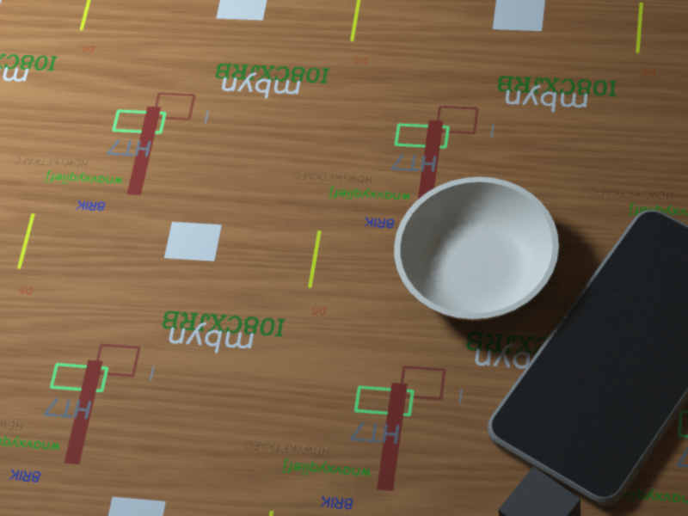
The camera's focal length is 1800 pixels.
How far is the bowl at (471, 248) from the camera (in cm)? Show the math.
True size ≈ 8.1 cm
Edge pixels: (394, 255), (557, 242)
Size in pixels = √((557 - 394)² + (255 - 242)²) = 164 px
Distance from the camera = focal length × true size / size in pixels = 1800 × 8.1 / 164 = 88.9 cm
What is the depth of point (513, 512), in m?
0.818
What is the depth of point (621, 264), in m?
0.897
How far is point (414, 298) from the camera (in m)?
0.911
